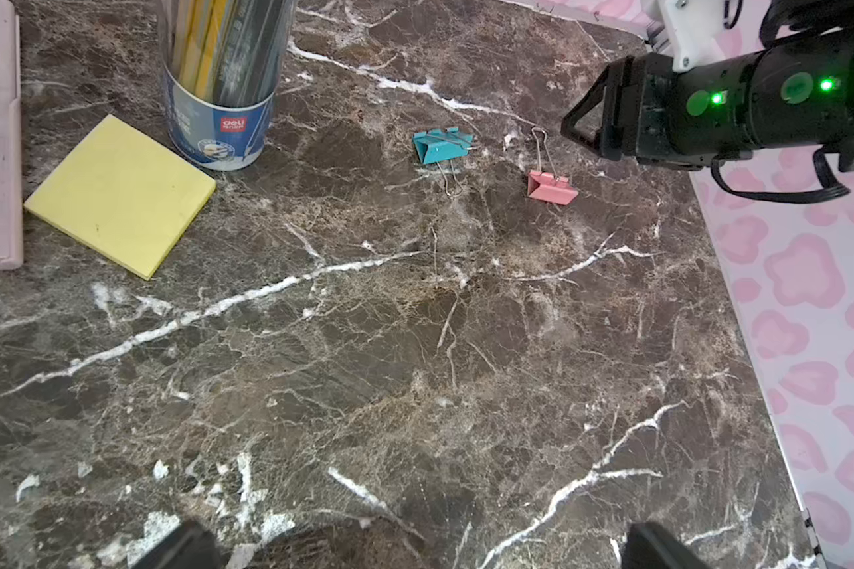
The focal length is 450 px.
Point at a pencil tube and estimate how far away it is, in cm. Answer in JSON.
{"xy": [214, 48], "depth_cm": 22.4}
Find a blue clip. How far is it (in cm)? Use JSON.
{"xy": [440, 145], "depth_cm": 39.4}
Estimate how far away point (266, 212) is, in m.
0.33
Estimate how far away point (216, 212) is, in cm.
31.4
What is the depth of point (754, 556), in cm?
46.4
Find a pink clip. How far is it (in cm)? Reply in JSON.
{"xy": [550, 188], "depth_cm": 44.6}
